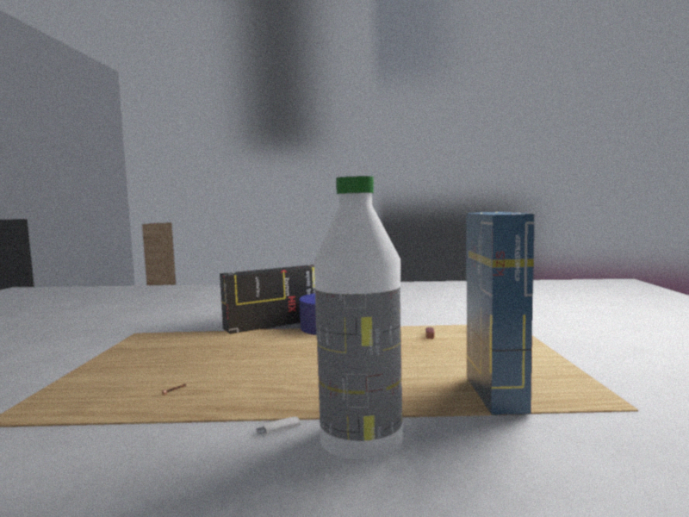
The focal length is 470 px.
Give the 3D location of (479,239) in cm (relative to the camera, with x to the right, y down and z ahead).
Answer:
(12.9, -1.8, 45.5)

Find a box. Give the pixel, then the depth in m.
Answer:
(263,297), 0.752 m

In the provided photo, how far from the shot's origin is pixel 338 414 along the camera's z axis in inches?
14.43

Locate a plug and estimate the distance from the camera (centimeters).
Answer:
[279, 426], 41.4 centimeters

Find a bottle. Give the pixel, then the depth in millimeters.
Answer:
(358, 329), 354 millimeters

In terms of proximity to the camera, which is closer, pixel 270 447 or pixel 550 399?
pixel 270 447

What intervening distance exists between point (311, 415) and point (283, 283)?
0.350 meters

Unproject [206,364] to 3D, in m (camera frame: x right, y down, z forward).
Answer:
(-0.172, 0.132, 0.591)

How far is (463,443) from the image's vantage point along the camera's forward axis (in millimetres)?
386

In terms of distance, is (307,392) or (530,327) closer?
(530,327)

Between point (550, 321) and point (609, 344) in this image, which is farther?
point (550, 321)

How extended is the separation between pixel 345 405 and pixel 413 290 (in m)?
0.716

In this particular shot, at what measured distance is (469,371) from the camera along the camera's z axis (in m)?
0.506

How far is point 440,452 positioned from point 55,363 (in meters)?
0.518

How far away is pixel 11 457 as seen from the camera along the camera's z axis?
38.3cm

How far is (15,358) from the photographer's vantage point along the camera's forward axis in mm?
646

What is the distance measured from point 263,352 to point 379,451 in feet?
0.980

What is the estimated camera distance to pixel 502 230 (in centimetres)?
41.1

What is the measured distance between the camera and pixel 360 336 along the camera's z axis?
0.355m

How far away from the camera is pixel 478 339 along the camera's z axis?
1.534 feet
